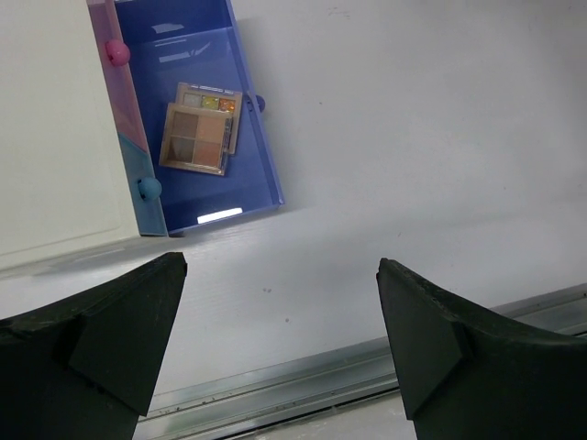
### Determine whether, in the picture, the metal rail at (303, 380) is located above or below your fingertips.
Below

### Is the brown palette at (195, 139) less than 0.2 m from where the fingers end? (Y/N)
N

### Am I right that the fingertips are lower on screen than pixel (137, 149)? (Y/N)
Y

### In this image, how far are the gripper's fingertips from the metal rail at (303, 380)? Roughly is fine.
Around 0.30 m

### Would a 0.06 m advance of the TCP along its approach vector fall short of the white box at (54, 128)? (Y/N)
Y

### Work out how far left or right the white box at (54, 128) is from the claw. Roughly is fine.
0.15 m to the left

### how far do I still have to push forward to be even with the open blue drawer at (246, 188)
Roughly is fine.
Around 0.20 m

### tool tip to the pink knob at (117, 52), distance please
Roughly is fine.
Around 0.24 m

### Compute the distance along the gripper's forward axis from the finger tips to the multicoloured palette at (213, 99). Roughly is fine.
Around 0.28 m

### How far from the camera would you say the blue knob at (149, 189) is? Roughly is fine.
Around 0.27 m

